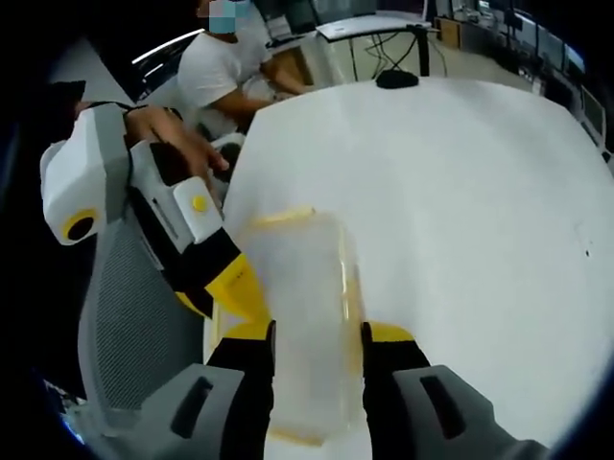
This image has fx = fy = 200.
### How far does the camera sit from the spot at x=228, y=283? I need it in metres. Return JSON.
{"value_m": 0.096}

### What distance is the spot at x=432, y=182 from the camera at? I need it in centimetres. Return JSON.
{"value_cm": 21.2}

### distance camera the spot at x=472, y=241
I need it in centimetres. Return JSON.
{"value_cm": 16.7}

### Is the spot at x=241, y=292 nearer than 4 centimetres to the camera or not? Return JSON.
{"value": false}

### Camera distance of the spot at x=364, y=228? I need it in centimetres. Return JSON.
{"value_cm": 21.3}

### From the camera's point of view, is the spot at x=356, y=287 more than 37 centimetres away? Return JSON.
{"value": false}

